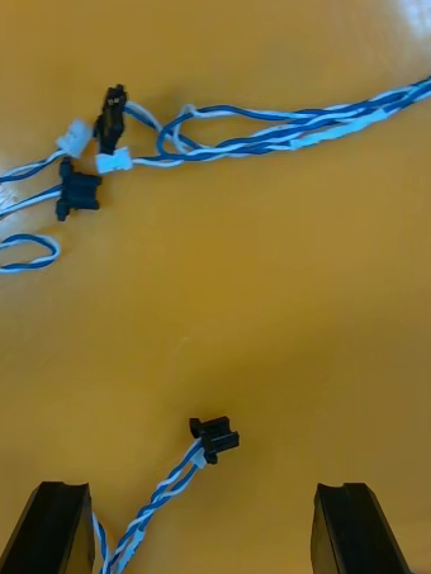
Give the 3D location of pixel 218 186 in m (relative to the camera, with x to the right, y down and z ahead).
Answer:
(0.001, -0.025, 0.123)

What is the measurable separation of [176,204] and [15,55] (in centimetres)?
5.3

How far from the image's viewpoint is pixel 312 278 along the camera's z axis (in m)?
0.129

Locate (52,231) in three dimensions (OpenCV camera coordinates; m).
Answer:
(-0.042, -0.014, 0.127)

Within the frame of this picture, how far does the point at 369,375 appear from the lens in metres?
0.136

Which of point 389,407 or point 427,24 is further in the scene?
point 389,407

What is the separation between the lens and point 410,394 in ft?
0.450

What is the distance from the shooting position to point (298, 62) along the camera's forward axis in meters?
0.116

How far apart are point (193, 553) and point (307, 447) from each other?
4.7cm

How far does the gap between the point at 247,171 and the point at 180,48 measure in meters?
0.033

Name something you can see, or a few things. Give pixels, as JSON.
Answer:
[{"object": "longer twisted cable", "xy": [290, 127]}]

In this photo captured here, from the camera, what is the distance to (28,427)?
5.56 inches

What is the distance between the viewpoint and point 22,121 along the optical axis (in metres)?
0.120

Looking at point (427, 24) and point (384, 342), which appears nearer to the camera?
point (427, 24)

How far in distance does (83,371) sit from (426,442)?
96 millimetres

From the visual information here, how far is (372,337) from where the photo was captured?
13.3 centimetres

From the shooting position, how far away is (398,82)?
0.116 metres
